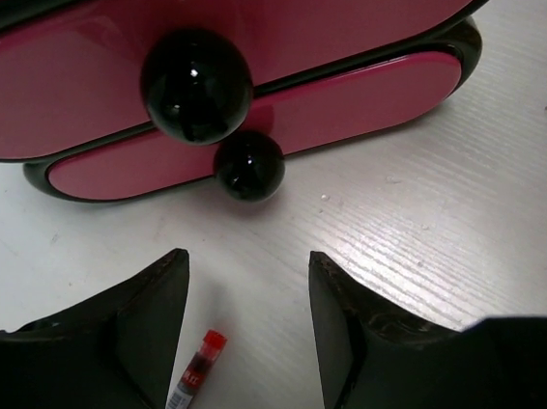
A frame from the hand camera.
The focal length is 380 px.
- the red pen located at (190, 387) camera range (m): 0.167
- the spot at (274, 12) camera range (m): 0.100
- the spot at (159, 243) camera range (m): 0.195
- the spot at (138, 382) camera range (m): 0.088
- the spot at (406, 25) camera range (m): 0.117
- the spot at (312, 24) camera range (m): 0.107
